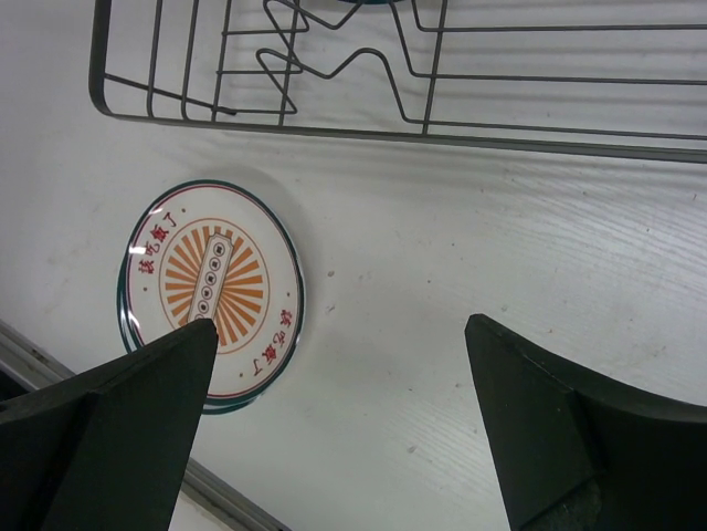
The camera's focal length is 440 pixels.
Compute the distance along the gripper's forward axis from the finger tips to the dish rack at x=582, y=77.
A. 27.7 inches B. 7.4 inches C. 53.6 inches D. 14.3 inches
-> B. 7.4 inches
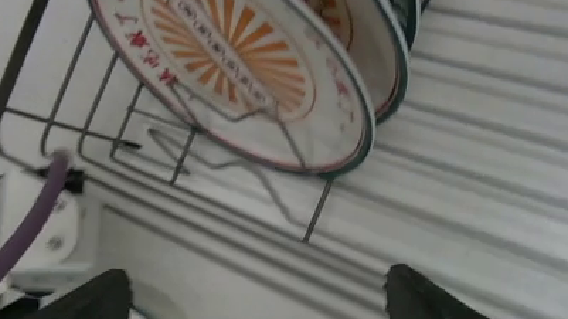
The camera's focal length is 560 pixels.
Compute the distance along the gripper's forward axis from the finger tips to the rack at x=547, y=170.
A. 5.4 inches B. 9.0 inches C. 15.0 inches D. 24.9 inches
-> A. 5.4 inches
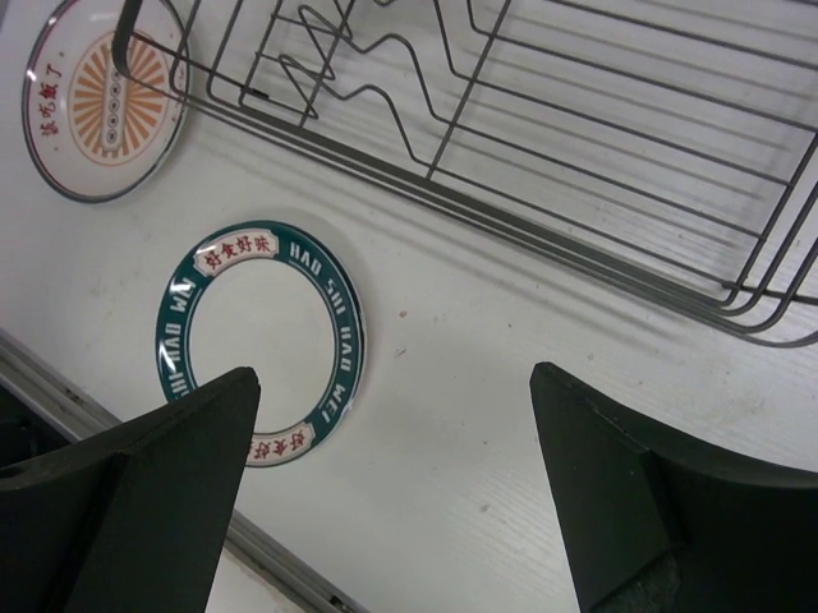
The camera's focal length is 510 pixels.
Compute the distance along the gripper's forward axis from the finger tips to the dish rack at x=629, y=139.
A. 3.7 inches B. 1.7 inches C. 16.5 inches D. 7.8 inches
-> D. 7.8 inches
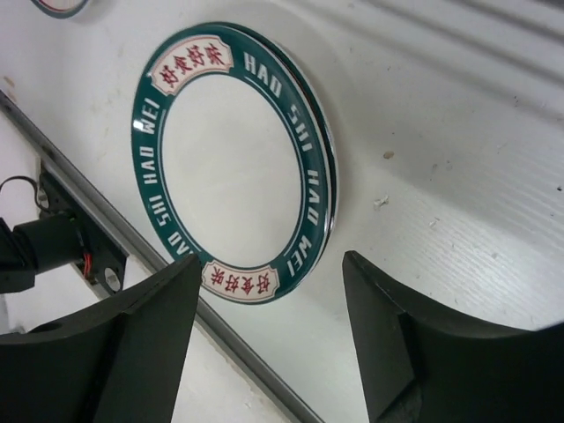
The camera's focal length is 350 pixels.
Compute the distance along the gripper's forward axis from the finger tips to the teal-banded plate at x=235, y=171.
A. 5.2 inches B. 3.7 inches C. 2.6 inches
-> B. 3.7 inches
